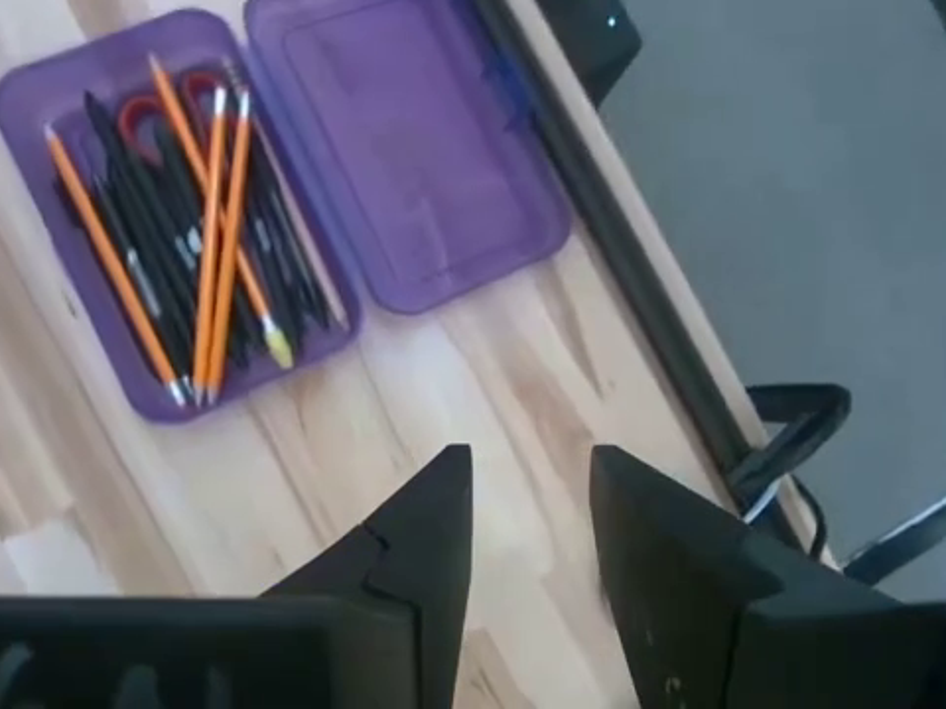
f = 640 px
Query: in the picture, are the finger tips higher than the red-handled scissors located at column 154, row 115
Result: no
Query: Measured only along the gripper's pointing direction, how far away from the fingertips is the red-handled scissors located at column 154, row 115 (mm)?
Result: 315 millimetres
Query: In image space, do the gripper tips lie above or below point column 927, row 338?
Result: below
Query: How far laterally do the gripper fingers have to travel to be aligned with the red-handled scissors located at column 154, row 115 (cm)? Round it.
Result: left by 20 centimetres
